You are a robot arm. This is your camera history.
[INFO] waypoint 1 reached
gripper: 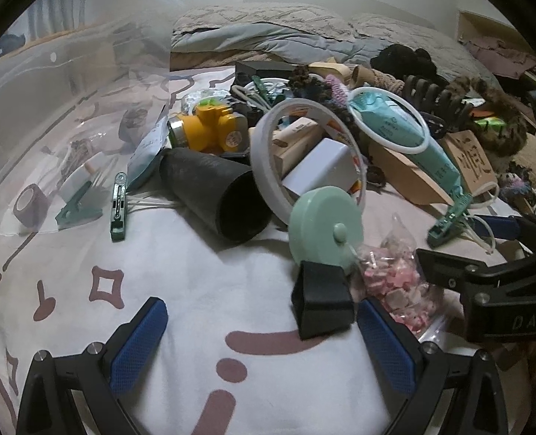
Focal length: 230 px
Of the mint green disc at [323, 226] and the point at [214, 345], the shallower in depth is the point at [214, 345].
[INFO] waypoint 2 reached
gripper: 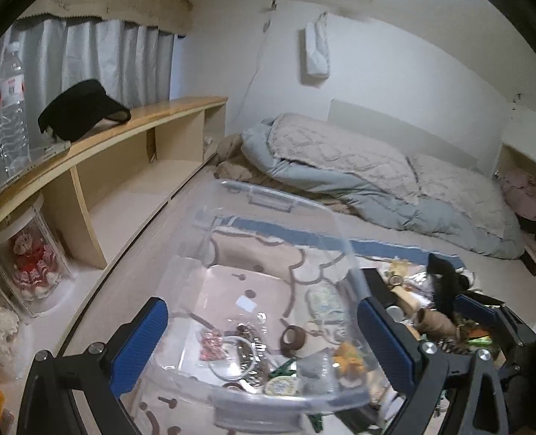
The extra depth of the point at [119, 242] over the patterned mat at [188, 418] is 26.9 cm.
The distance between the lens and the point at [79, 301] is 32.3 cm.
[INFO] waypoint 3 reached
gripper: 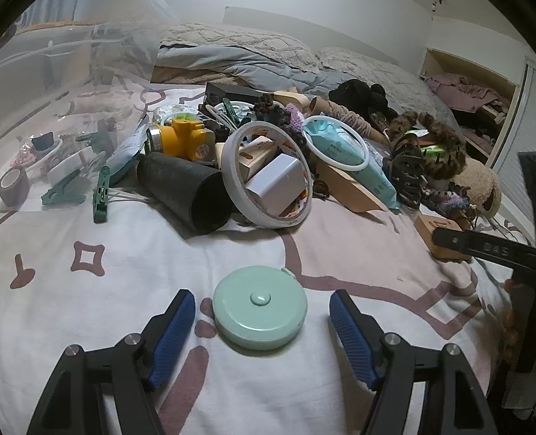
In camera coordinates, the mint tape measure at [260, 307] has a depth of 10.3 cm.
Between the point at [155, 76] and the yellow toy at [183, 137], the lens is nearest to the yellow toy at [183, 137].
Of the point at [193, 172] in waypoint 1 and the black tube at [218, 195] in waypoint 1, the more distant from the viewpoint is the point at [193, 172] in waypoint 1.
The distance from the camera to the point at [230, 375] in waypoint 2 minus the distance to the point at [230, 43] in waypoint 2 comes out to -64.4 cm.
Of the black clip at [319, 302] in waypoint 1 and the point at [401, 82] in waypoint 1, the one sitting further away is the point at [401, 82] in waypoint 1.
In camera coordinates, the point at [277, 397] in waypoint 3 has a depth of 7.6 cm.
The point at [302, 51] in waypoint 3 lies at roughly 73.1 cm from the camera.
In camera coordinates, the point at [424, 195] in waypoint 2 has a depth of 85.1 cm.
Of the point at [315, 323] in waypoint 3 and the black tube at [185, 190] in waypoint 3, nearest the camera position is the point at [315, 323] in waypoint 3.
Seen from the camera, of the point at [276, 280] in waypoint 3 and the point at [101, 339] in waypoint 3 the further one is the point at [276, 280] in waypoint 3.
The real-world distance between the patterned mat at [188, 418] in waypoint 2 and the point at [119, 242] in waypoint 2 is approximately 44.3 cm.
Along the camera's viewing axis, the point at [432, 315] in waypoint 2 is 38.1 cm out.
